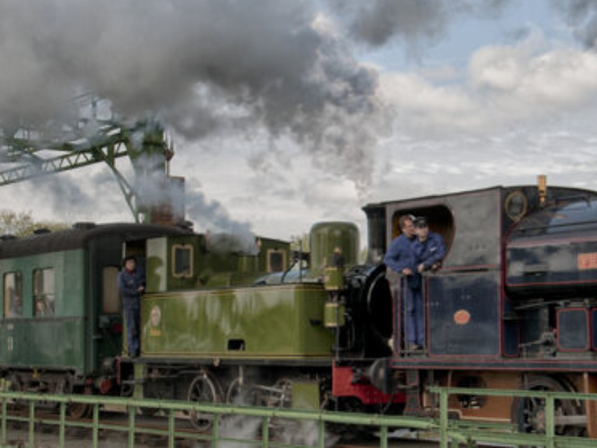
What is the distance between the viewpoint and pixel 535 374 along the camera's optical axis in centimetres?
1010

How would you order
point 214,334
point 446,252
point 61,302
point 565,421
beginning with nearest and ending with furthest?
point 565,421 < point 446,252 < point 214,334 < point 61,302

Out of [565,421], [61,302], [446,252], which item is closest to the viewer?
[565,421]

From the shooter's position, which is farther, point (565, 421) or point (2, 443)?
point (2, 443)

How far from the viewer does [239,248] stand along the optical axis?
644 inches

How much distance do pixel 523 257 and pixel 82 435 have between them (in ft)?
30.7

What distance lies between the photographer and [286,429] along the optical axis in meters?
12.9

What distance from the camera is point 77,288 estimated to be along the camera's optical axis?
17.1m

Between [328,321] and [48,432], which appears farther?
[48,432]

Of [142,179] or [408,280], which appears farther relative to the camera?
[142,179]

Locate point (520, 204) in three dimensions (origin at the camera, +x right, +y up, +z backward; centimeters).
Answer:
(243, 21, -1089)

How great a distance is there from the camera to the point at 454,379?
10906 millimetres

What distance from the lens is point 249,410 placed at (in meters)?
10.2

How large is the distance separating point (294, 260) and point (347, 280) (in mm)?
1184

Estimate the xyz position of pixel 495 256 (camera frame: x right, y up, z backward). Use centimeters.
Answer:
(210, -34, -1061)

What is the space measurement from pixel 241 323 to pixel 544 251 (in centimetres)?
501

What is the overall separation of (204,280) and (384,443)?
24.4ft

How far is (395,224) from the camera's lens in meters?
11.7

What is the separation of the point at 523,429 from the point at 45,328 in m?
10.4

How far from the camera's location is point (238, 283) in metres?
15.3

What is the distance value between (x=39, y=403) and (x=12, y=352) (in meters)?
1.08

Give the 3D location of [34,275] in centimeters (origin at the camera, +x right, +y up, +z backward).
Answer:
(-471, -94, -1853)

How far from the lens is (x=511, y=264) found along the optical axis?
1047cm
